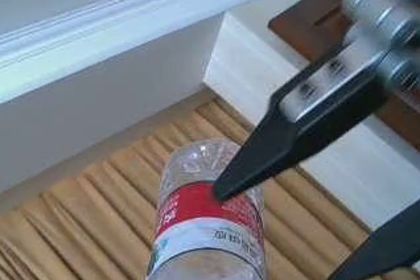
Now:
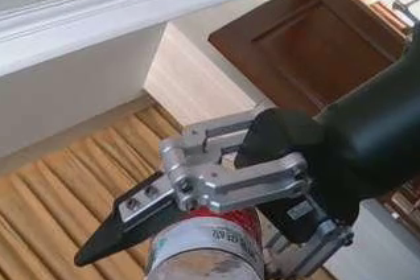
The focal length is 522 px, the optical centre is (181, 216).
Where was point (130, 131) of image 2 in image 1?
[191, 127]
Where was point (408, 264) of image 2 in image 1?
out of view
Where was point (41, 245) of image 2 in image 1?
[109, 242]
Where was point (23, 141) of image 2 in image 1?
[87, 141]
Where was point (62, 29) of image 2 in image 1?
[122, 27]
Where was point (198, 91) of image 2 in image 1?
[260, 81]
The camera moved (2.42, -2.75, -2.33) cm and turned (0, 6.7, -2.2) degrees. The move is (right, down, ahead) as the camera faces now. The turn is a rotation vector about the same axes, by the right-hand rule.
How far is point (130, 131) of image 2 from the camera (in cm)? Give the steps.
Same point in image 1: (191, 127)
Lens distortion: small
Without the rotation = (191, 127) rotated by (0, -6.7, 2.2) degrees = (133, 126)
Disparity in y = 126 - 131 = -5 px, too small to triangulate
Depth ≈ 308.1 cm
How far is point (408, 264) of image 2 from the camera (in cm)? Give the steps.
Same point in image 1: out of view, so can't triangulate
Depth ≈ 211.9 cm
